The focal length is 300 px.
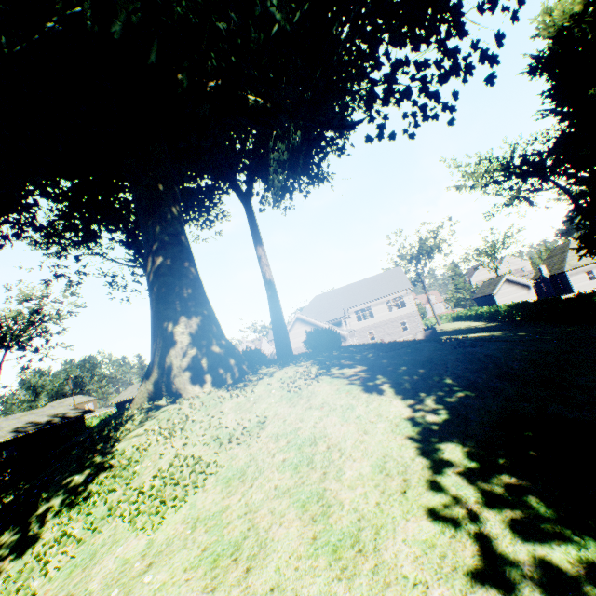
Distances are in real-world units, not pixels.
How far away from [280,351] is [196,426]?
24.9 feet

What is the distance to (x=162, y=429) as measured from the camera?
8.00 m

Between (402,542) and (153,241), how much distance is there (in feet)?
36.4

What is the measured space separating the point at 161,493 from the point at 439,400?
570cm

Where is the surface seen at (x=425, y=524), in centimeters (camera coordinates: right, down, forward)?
(145, 258, 339)

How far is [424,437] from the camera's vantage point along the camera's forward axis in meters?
5.25

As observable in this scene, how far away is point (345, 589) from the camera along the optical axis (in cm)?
287

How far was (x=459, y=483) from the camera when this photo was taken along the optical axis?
389cm

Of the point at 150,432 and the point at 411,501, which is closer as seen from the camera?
the point at 411,501

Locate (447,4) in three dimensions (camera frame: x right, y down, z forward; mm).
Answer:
(5427, -10668, 10820)

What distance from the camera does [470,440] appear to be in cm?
486

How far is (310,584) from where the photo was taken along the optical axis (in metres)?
3.01

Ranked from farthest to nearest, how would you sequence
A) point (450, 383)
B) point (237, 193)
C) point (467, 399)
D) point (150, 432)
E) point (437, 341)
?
point (237, 193)
point (437, 341)
point (150, 432)
point (450, 383)
point (467, 399)

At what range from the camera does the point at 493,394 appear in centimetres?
627

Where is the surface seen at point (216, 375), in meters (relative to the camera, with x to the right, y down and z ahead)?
(-2.86, 2.73, 10.45)

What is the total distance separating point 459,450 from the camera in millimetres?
4648

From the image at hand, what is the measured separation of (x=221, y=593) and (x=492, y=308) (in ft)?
148

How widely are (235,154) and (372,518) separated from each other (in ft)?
74.5

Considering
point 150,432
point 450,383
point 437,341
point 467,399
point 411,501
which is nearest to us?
point 411,501

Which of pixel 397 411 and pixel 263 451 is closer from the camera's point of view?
pixel 263 451

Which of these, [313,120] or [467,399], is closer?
[467,399]

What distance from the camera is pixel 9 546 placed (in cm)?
586

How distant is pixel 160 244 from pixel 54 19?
6.04 meters
